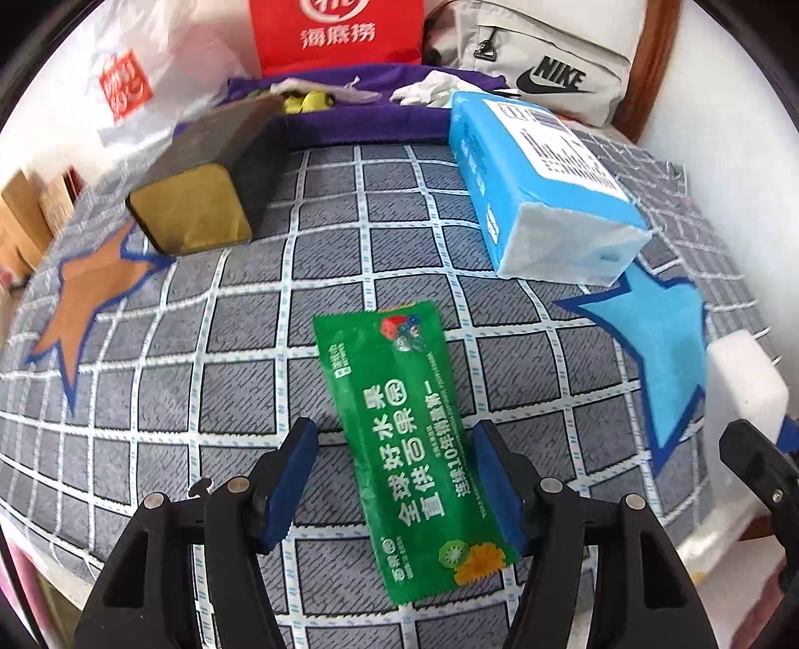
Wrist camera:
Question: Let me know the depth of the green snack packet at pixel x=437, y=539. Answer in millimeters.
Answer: About 98 millimeters.

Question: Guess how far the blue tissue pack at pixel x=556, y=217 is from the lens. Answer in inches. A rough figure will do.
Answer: The camera is 5 inches from the blue tissue pack at pixel x=556, y=217.

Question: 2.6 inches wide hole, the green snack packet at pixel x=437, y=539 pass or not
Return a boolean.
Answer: true

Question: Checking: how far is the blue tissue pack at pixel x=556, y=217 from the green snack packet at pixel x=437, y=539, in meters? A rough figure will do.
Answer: It comes to 0.14 meters.

